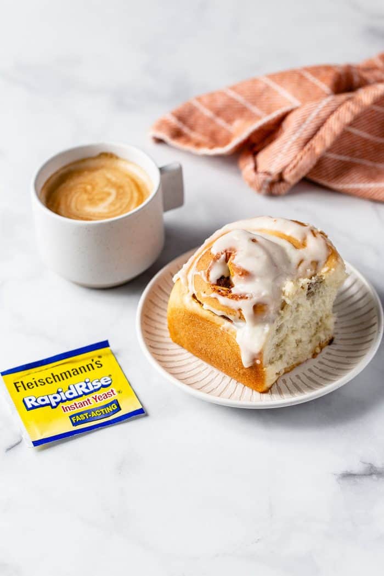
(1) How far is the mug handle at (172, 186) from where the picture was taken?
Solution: About 82.5 cm.
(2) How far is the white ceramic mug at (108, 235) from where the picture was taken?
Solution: About 76.2 cm.
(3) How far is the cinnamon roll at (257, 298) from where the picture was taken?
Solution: About 68.8 cm.
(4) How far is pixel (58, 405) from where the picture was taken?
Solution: About 71.7 cm.
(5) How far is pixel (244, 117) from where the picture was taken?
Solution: About 93.5 cm.
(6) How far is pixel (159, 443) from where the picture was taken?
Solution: About 70.3 cm.
